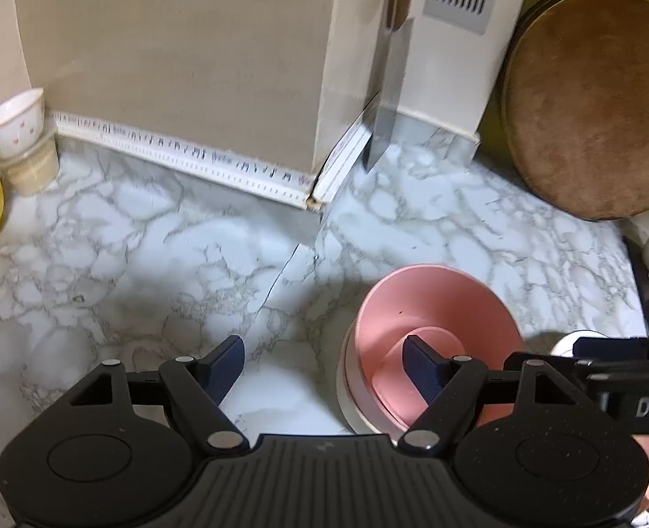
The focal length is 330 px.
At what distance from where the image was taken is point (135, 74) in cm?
25.1

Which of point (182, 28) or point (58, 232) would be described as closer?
point (182, 28)

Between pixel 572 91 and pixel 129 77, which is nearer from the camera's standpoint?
pixel 129 77

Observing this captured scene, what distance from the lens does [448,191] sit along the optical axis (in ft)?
1.370

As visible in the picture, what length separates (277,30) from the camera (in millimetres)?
187

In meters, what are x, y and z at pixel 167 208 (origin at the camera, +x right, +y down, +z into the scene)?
(-0.172, -0.060, 0.336)

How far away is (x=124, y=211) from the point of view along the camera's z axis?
0.327m

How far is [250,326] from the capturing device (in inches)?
10.50

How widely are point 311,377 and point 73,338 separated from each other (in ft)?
0.703

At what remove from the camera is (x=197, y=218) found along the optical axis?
33.2 cm

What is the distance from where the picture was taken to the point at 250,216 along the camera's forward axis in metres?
0.319

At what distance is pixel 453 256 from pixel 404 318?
16.0cm

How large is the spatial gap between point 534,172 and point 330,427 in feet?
1.443

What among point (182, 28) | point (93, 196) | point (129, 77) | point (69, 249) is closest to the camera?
point (182, 28)

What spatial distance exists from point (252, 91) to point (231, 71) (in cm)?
2.4

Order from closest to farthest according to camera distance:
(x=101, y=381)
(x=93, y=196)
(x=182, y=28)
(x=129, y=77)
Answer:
(x=101, y=381) → (x=182, y=28) → (x=129, y=77) → (x=93, y=196)

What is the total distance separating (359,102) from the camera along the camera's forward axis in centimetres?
33.5

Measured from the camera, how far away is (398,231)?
357 mm

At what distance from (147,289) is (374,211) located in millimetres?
252

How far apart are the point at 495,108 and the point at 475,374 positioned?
0.447m

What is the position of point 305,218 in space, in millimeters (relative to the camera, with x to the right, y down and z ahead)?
(-16, -40, 294)

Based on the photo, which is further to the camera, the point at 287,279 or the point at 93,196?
the point at 93,196

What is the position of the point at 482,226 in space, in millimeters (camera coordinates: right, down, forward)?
(198, -46, 384)
